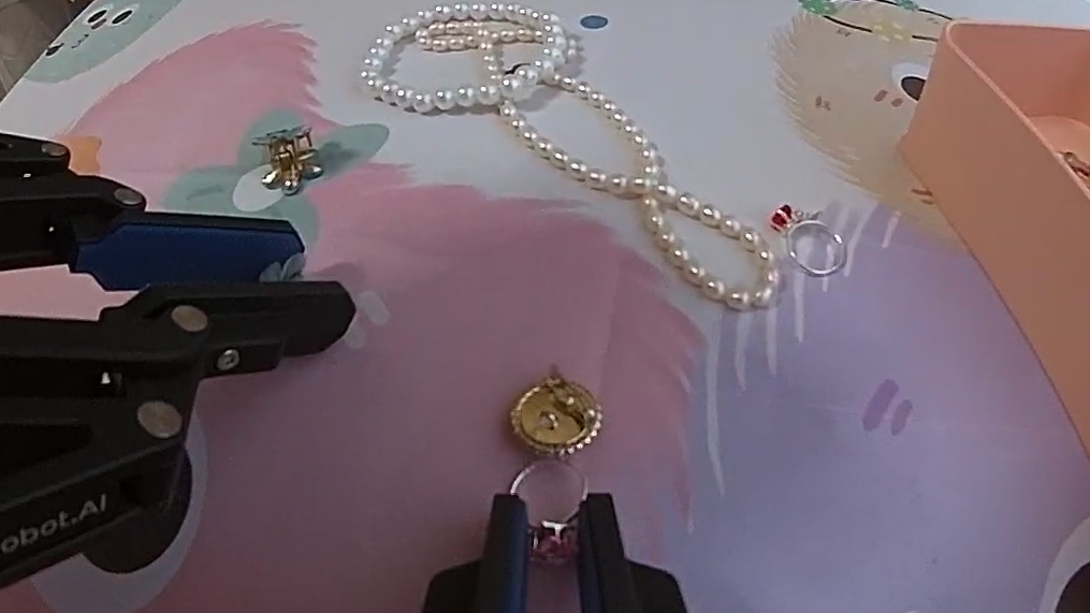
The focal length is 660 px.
| distance camera to the pink stone | 0.13 m. |
| the round gold brooch breadth | 0.02 m. |
| the round gold brooch z distance from camera | 0.14 m. |
